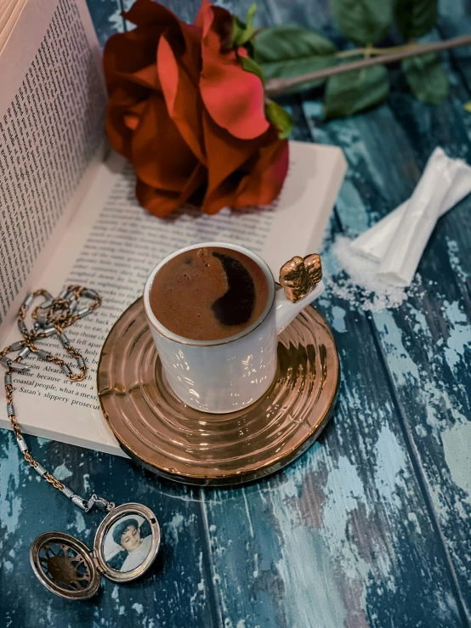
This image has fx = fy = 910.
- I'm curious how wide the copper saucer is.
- ~116 millimeters
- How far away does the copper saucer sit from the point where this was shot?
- ~450 millimeters
